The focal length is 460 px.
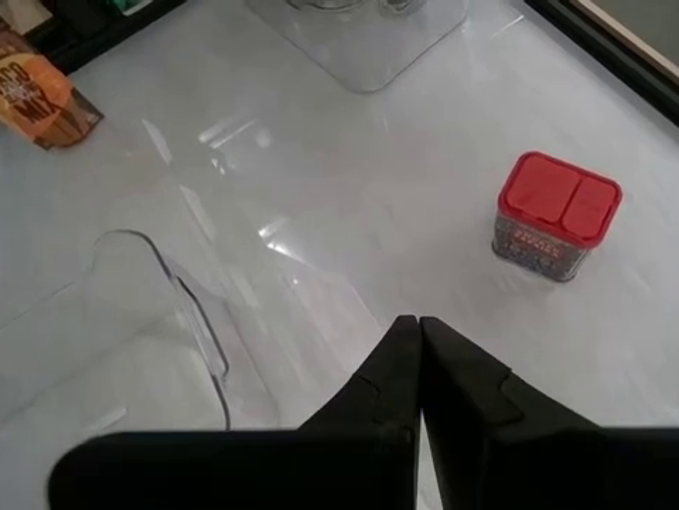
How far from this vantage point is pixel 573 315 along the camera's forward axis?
31.9 centimetres

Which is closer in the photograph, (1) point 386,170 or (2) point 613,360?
(2) point 613,360

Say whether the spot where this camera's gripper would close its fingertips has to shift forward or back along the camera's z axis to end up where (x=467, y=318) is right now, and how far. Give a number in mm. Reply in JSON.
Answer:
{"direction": "forward", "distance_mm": 230}

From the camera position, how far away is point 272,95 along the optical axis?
1.513 ft

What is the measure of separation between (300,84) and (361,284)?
21.9 cm

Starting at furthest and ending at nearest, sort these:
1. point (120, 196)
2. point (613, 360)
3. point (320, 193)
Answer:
1. point (120, 196)
2. point (320, 193)
3. point (613, 360)

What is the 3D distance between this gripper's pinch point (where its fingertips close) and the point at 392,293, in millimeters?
253

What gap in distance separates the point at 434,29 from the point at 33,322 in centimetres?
46.1

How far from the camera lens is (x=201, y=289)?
15.84 inches

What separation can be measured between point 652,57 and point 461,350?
41.3 cm

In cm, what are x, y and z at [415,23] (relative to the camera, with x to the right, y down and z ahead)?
(7.6, -22.9, 44.9)

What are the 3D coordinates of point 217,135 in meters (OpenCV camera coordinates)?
(-0.118, -0.117, 0.459)

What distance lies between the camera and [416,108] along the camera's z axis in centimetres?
41.5

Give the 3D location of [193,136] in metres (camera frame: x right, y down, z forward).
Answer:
(-0.143, -0.117, 0.467)

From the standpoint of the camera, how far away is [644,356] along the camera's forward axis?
29.8cm

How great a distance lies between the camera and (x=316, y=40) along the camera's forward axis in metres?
0.47

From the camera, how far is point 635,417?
11.30 inches

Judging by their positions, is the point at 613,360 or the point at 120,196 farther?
the point at 120,196

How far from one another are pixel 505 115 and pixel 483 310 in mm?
176

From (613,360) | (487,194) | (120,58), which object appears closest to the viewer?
(613,360)

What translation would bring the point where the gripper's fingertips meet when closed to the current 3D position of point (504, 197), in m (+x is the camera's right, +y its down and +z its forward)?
(0.083, -0.055, 0.170)

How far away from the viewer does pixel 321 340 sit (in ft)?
1.18

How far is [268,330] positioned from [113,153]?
0.852 ft

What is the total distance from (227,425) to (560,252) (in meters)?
0.27

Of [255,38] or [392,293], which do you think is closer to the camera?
[392,293]

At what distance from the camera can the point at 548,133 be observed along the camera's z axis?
373 millimetres

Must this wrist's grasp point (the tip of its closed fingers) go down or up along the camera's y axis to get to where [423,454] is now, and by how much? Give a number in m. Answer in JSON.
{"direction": "down", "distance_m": 0.119}
